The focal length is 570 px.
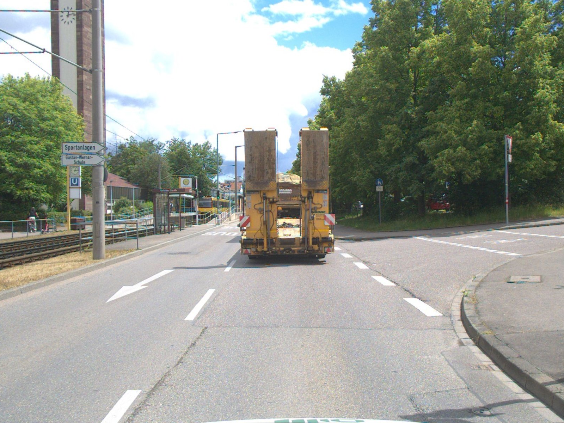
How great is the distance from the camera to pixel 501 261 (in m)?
13.4

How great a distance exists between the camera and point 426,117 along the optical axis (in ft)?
107

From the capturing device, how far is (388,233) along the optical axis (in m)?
28.2

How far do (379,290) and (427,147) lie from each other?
62.2 feet

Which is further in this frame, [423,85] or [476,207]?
[423,85]

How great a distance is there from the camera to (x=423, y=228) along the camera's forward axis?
28.9 metres

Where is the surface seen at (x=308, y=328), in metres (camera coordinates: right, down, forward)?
(0.34, 1.43, 7.33)

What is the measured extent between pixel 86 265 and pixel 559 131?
20.6 meters

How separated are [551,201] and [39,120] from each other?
33669 millimetres

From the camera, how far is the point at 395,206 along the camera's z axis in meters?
44.9

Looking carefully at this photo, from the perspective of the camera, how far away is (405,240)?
2248 cm

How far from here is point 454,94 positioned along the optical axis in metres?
27.8

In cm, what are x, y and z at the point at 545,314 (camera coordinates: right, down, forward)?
(332, 124, 714)

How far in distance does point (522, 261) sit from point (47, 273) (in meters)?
10.6

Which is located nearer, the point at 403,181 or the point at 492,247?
the point at 492,247

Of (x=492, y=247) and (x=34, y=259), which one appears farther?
(x=34, y=259)

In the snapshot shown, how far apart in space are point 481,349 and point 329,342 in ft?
5.54

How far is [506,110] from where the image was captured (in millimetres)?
28020

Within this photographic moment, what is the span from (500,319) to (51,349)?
17.5 feet

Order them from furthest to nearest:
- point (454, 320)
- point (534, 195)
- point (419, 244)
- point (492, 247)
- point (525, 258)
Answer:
point (534, 195) → point (419, 244) → point (492, 247) → point (525, 258) → point (454, 320)

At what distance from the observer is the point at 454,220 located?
28614mm

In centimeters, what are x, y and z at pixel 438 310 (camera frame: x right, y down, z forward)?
(231, 139, 837)

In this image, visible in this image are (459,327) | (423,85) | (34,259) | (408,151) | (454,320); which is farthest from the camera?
(423,85)
